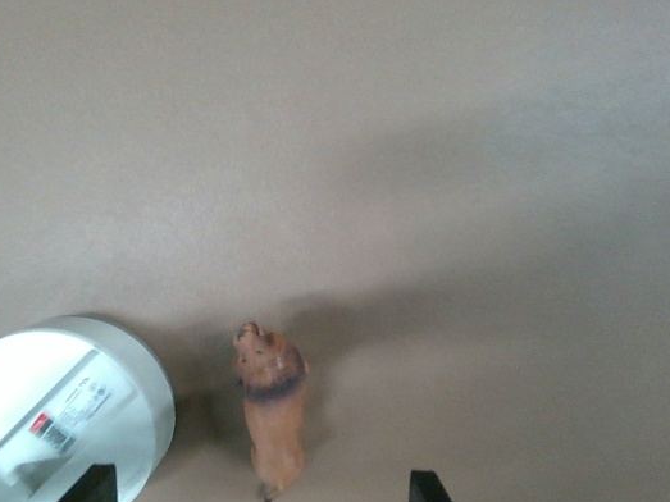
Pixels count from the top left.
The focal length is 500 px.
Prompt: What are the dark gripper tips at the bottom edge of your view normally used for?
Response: They are normally used for grasping and holding objects.

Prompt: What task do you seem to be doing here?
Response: I seem to be reaching toward the small objects on the surface, perhaps to pick one up.

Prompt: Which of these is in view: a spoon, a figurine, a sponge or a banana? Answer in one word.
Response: Figurine

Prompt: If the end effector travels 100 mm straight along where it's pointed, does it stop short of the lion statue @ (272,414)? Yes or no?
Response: no

